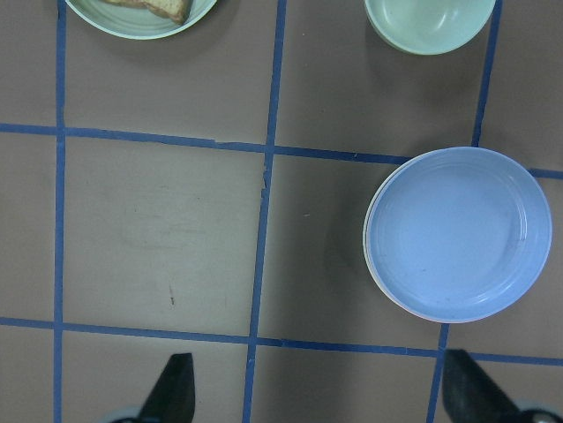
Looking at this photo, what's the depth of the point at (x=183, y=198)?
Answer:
The camera is separated from the point at (x=183, y=198) by 49.1 cm.
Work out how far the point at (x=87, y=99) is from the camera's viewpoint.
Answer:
The point at (x=87, y=99) lies at roughly 47.2 cm from the camera.
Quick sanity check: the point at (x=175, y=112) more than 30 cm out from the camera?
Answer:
Yes
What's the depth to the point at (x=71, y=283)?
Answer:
The point at (x=71, y=283) is at a depth of 50.5 cm.
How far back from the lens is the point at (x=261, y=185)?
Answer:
The depth of the point at (x=261, y=185) is 48.9 cm.
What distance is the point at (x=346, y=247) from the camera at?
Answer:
The depth of the point at (x=346, y=247) is 50.2 cm.
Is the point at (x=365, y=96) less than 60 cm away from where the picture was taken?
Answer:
Yes
